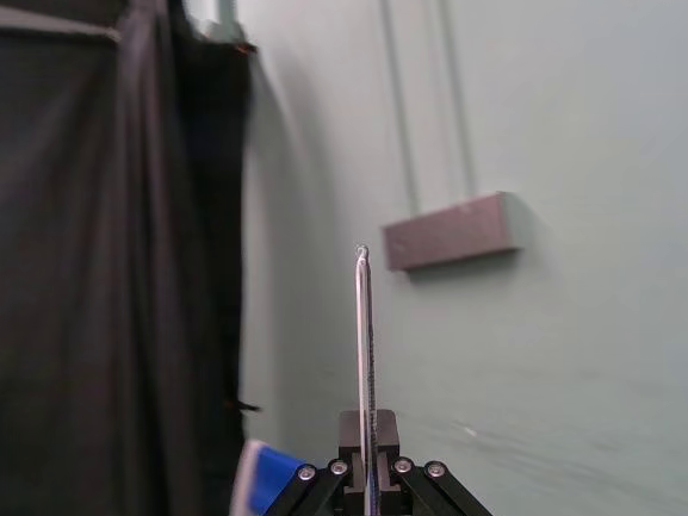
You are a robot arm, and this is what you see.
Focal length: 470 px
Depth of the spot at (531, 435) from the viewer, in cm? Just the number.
70.0
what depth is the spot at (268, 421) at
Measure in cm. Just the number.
136.3
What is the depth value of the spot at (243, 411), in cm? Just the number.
126.0
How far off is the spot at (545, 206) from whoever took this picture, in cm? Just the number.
67.2
